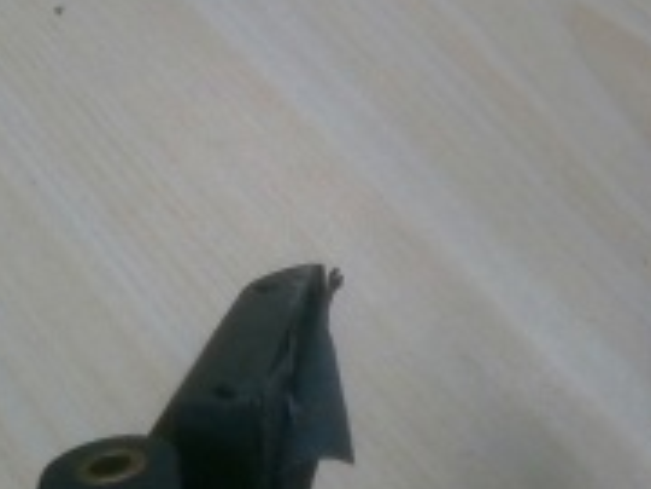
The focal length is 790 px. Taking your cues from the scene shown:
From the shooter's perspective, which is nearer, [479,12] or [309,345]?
[309,345]

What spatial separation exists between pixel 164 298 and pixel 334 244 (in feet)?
0.115

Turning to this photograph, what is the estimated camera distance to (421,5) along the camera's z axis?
182mm

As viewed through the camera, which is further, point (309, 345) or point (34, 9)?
point (34, 9)

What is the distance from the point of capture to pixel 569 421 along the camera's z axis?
142 millimetres

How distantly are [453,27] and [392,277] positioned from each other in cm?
6.2

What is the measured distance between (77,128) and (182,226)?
0.034 metres

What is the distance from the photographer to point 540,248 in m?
0.156

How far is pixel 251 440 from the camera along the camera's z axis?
0.232ft

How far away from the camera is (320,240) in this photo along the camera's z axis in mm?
161

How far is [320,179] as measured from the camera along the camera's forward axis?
16.7 cm

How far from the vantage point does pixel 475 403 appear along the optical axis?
145 millimetres

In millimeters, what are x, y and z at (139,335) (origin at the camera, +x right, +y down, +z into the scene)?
(-35, 18, 157)

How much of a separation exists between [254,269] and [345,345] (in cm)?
2.4

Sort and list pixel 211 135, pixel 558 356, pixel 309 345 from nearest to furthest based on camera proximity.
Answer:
1. pixel 309 345
2. pixel 558 356
3. pixel 211 135

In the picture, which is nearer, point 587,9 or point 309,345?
point 309,345

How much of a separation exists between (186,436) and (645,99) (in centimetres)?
13.5

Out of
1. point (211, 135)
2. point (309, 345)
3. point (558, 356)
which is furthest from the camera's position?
point (211, 135)

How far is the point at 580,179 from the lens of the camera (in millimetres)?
161

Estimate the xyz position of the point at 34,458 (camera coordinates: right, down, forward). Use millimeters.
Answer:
(-53, 39, 150)

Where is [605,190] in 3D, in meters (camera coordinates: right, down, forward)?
(0.059, -0.011, 0.159)

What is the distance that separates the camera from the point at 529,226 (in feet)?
0.518

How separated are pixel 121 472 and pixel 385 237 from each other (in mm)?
99
